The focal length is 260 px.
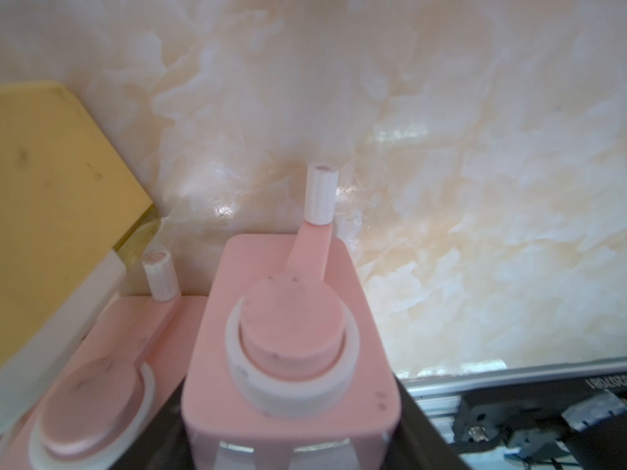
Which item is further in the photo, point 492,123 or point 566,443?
point 566,443

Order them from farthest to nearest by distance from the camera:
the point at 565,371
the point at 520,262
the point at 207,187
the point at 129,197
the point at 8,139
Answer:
1. the point at 565,371
2. the point at 520,262
3. the point at 207,187
4. the point at 129,197
5. the point at 8,139

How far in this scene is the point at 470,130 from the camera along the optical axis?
110mm

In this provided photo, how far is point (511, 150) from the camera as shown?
0.117m

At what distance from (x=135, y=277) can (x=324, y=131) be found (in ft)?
0.375

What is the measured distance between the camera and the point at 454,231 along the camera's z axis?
13.5 cm

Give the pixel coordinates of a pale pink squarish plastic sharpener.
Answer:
[286,325]

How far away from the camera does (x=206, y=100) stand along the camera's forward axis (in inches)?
3.61

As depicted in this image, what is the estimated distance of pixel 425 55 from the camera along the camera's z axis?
0.094m

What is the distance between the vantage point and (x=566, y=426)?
22.2 cm

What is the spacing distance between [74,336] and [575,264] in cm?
21.7

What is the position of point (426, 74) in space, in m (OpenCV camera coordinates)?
(0.040, -0.054, 0.097)

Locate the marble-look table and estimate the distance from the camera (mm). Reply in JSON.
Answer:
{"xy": [489, 163], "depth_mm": 119}

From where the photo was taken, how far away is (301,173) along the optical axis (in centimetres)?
11.0

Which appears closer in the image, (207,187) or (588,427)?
(207,187)

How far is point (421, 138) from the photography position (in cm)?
10.9

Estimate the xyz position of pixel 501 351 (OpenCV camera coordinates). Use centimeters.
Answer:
(12.2, 7.1, 19.0)

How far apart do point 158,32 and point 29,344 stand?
0.089m

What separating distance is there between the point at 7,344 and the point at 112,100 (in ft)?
0.260
